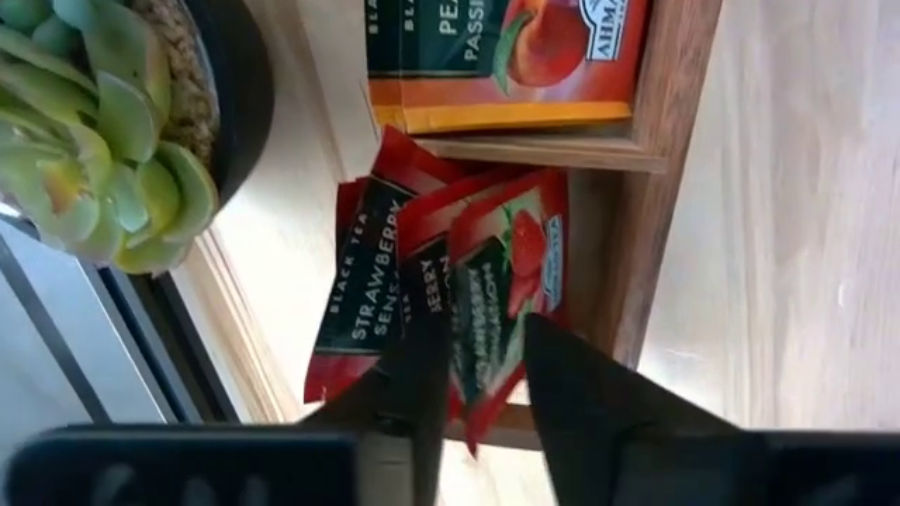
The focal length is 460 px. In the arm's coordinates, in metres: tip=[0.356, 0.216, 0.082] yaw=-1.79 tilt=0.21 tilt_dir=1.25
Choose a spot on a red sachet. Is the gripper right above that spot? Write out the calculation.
Red sachet: pixel (492, 380)
Going straight down, the gripper lands at: (495, 336)
Offset right in the picture: about -0.001 m
Offset up in the picture: about -0.011 m
Picture right, in the arm's axes = (cos(yaw), sin(yaw)) = (cos(-1.79), sin(-1.79)) = (-0.217, -0.976)
Picture up, in the arm's axes = (-sin(yaw), cos(yaw)) = (0.976, -0.217)
Move = offset right * picture right + offset up * picture up = -0.001 * (-0.217, -0.976) + (-0.011) * (0.976, -0.217) = (-0.011, 0.003) m
Target = tip + move = (0.356, 0.216) + (-0.011, 0.003) = (0.345, 0.219) m
Length of the move = sqrt((-0.011)^2 + 0.003^2) = 0.011 m
Lined up (within 0.02 m)? 0.011 < 0.02, so yes
